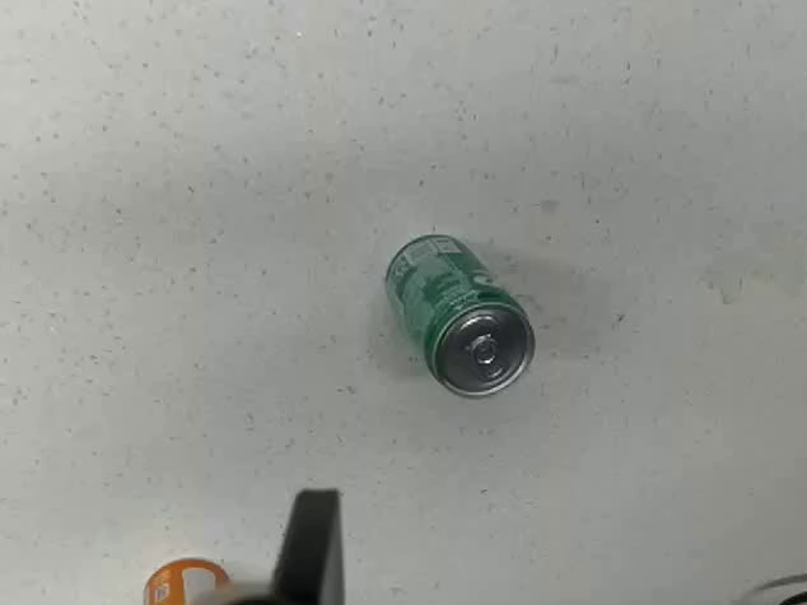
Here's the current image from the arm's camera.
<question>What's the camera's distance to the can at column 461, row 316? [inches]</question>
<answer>roughly 18.1 in</answer>
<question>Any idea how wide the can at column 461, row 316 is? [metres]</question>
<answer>roughly 0.051 m</answer>
